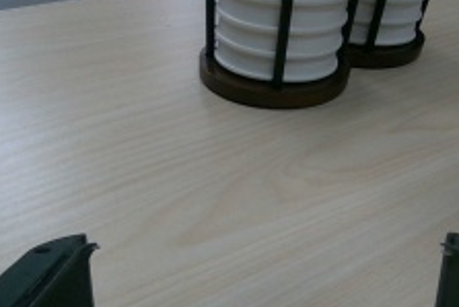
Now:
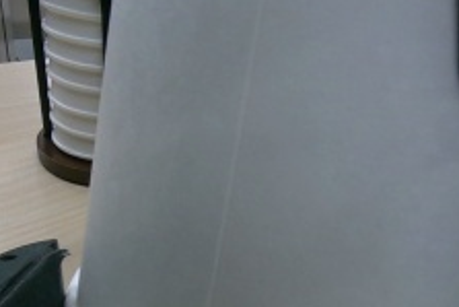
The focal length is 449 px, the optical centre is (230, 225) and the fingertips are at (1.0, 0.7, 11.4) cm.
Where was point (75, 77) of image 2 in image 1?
out of view
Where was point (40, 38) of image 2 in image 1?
out of view
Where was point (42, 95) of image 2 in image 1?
[208, 10]
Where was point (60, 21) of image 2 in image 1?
out of view
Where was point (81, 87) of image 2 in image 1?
out of view
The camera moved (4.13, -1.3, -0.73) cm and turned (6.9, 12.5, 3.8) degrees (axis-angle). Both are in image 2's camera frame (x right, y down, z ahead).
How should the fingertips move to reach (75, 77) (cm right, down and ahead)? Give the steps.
Same point in image 1: out of view, so can't triangulate
Depth by eye ≈ 26.9 cm
Right of the camera = (x − centre x) × depth / focal length = (75 − 230) × 26.9 / 449 = -9.3 cm
Down from the camera = (y − centre y) × depth / focal length = (77 − 225) × 26.9 / 449 = -8.9 cm
From the fingertips = (right, down, depth) − fingertips = (-9.3, -8.9, 26.9) − (1.0, 0.7, 11.4) = (-10.3, -9.6, 15.5) cm
Would closing now pinch that exact spot? no
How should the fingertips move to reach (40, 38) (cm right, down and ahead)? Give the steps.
Same point in image 1: out of view, so can't triangulate
Depth by eye ≈ 27.9 cm
Right of the camera = (x − centre x) × depth / focal length = (40 − 230) × 27.9 / 449 = -11.8 cm
Down from the camera = (y − centre y) × depth / focal length = (38 − 225) × 27.9 / 449 = -11.6 cm
From the fingertips = (right, down, depth) − fingertips = (-11.8, -11.6, 27.9) − (1.0, 0.7, 11.4) = (-12.8, -12.3, 16.5) cm
Would closing now pinch that exact spot? no
